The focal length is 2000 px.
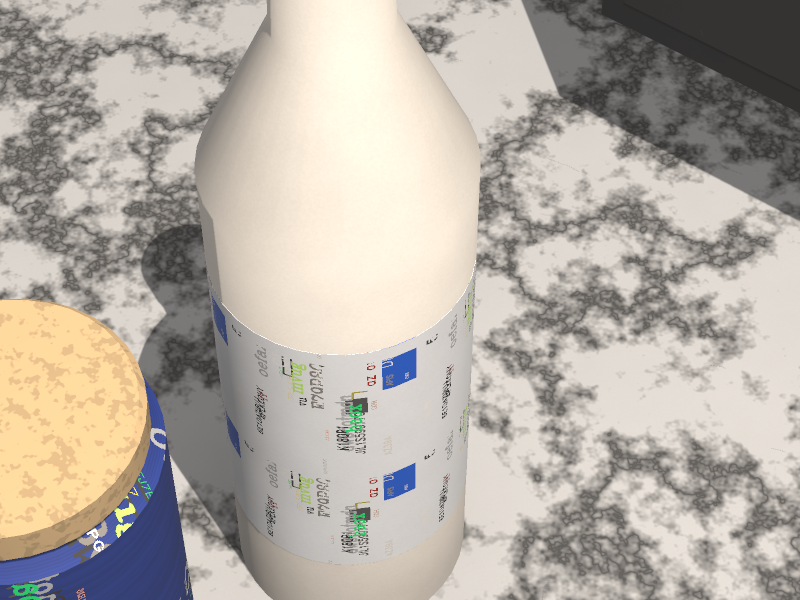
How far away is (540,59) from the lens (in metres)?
0.813

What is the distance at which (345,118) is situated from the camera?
1.599ft

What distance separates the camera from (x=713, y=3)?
678 mm

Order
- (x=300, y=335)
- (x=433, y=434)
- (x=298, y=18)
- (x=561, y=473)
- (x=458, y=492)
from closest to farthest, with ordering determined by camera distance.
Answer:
(x=298, y=18) < (x=300, y=335) < (x=433, y=434) < (x=458, y=492) < (x=561, y=473)

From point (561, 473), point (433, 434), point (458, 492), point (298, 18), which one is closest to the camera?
point (298, 18)

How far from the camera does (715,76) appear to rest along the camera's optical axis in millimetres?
807

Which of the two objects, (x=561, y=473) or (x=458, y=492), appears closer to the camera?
(x=458, y=492)

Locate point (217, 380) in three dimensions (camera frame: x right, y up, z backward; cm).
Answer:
(-6.5, -2.9, -71.5)

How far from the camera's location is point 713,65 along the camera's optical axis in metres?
0.698

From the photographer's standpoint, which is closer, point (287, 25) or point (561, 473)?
point (287, 25)

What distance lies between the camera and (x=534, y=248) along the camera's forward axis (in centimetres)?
75.2

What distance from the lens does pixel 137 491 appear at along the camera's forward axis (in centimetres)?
54.8

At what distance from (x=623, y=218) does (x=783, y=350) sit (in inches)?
3.24

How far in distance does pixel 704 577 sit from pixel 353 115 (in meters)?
0.251

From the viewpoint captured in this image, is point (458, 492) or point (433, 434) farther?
point (458, 492)

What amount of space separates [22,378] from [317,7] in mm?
149

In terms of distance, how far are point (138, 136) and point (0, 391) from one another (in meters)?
0.256

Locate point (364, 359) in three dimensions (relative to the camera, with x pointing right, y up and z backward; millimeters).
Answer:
(-10, -16, -538)

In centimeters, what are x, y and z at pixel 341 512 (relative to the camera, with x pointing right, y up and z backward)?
(-1.8, -6.4, -59.8)

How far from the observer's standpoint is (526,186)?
0.771 metres

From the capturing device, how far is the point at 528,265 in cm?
74.7

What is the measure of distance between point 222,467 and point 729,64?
224mm

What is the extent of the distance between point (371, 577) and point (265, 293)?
5.60 inches
